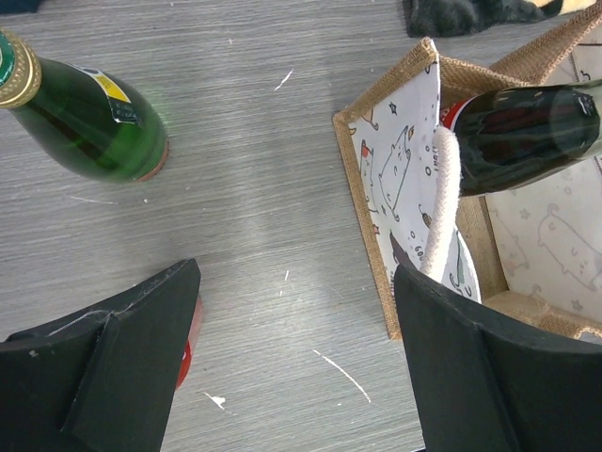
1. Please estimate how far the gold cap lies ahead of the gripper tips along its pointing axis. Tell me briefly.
Roughly 0.046m.
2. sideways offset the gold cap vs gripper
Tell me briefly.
My estimate is 0.099m left.
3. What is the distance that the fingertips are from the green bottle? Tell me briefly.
My estimate: 0.128m.
